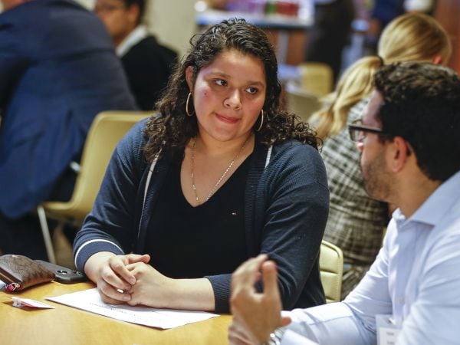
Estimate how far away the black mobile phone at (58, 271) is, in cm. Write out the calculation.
Edge pixels: (36, 260), (84, 275)
True span across the view ~ 12.6 cm
Apparent span = sqrt((84 - 36)**2 + (275 - 260)**2) = 50 px
Focal length ~ 1490 px
Distance = focal length * true span / apparent span = 1490 * 12.6 / 50 = 375.5 cm
